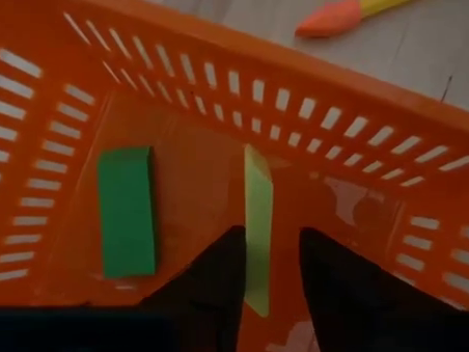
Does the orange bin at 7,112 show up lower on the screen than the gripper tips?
No

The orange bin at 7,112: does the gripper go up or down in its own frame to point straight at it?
Up

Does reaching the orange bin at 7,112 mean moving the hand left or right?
Left

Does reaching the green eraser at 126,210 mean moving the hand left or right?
Left

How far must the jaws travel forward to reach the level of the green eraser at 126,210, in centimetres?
1.7 centimetres

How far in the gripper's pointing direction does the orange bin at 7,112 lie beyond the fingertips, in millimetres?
5 millimetres

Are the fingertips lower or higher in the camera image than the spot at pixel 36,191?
Lower

